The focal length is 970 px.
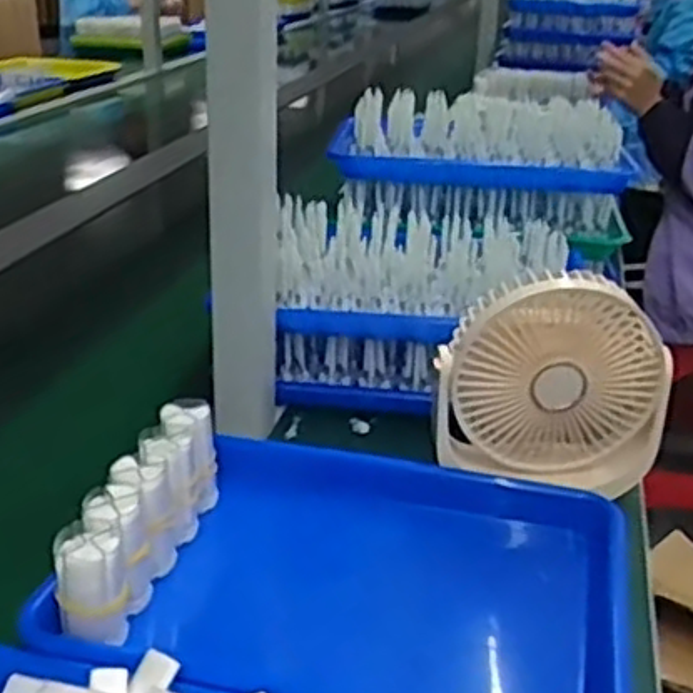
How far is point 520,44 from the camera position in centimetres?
212.2

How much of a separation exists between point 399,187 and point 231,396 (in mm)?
366

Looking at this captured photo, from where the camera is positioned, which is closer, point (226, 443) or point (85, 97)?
point (226, 443)

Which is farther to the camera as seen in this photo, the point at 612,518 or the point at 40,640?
the point at 612,518

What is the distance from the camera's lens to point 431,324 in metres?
0.777

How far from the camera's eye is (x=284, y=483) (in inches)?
27.24

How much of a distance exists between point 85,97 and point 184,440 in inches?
71.86

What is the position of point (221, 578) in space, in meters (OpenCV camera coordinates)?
(-0.090, 0.167, 0.690)

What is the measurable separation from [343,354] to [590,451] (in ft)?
0.766

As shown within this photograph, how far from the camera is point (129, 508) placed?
1.796 ft

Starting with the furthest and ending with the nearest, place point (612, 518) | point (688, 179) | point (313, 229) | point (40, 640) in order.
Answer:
point (688, 179)
point (313, 229)
point (612, 518)
point (40, 640)

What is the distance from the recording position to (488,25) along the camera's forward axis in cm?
221.9

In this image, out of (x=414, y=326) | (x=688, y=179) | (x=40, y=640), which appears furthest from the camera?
(x=688, y=179)

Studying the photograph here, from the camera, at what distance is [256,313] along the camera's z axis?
73.7cm

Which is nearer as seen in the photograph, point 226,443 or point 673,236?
point 226,443

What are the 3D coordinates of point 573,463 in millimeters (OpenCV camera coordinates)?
(168, 87, 722)

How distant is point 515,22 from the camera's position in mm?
2102

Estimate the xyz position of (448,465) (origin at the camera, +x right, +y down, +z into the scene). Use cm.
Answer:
(7.3, 8.6, 70.2)

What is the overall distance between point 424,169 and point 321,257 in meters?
0.210

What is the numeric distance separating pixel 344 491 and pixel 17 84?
5.275 ft

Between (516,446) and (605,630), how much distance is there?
0.198 meters

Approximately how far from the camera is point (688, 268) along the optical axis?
65.08 inches

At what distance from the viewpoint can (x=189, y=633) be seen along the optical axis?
0.666m
